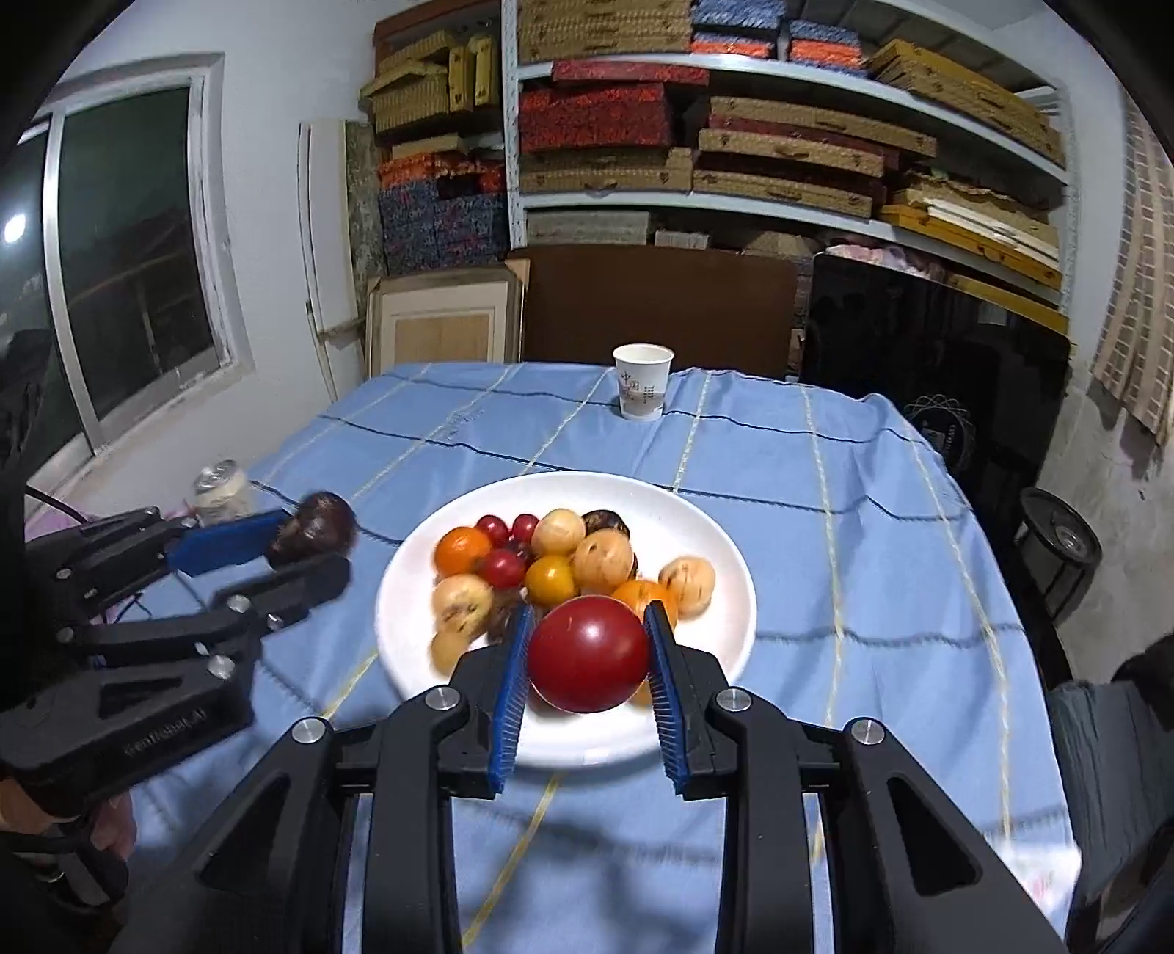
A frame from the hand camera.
**Question:** A time-of-flight sensor at the camera times light round trips. Which gives the longer round trip: the red tomato at (588, 653) or the paper cup?
**Answer:** The paper cup

**Question:** If the gripper ignored the item closer to the image's top edge, which of the paper cup or the red tomato at (588, 653) would it pick?
**Answer:** The red tomato

